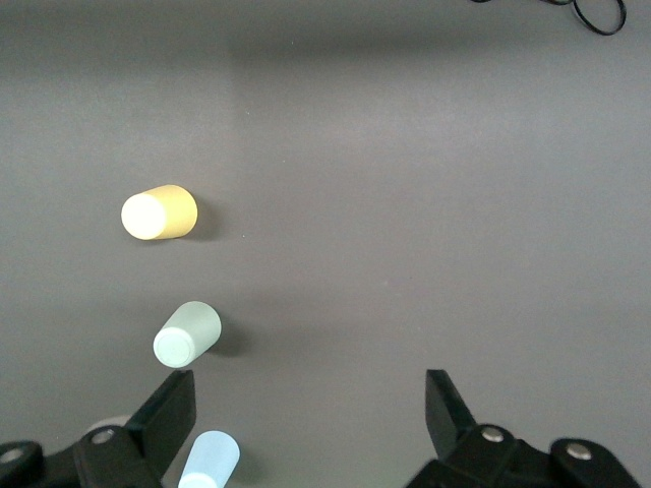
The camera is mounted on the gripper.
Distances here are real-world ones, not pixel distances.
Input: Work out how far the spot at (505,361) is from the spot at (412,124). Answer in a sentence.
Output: Taking depth into account, the spot at (505,361) and the spot at (412,124) are 14.9 in apart.
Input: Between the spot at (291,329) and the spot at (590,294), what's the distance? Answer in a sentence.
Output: The Euclidean distance from the spot at (291,329) to the spot at (590,294) measures 17.6 in.
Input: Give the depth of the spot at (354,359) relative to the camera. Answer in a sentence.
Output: From the lens, the spot at (354,359) is about 23.6 in away.
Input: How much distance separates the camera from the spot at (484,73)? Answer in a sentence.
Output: By my estimate, the spot at (484,73) is 20.7 in from the camera.
